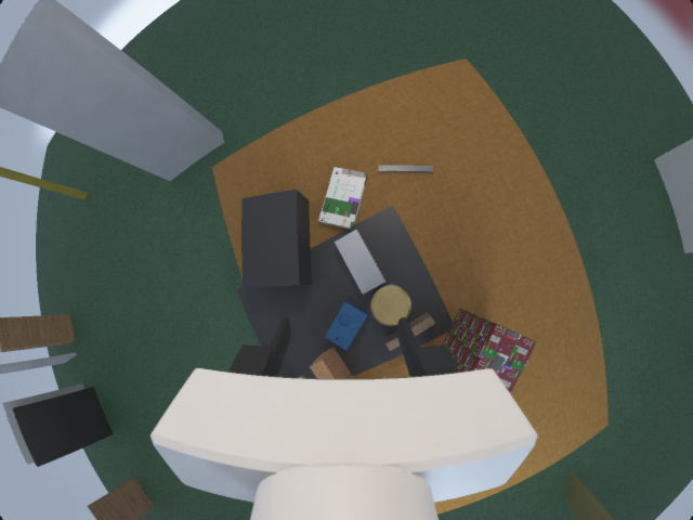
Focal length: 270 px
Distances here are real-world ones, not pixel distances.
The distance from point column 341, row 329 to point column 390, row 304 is 0.14m.
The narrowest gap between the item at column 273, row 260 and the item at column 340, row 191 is 0.03m.
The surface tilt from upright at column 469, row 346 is 0°.
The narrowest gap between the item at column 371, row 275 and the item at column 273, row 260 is 0.07m.
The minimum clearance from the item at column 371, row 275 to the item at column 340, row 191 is 0.01m.
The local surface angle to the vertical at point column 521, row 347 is 90°.
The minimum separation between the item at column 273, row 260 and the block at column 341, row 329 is 0.09m.
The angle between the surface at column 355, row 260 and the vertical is 90°.
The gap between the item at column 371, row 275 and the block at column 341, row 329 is 0.03m.
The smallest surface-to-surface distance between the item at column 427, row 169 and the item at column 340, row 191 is 0.03m.
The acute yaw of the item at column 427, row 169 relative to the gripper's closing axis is 2°.
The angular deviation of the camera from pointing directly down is 11°.
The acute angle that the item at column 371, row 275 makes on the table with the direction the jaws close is 61°.
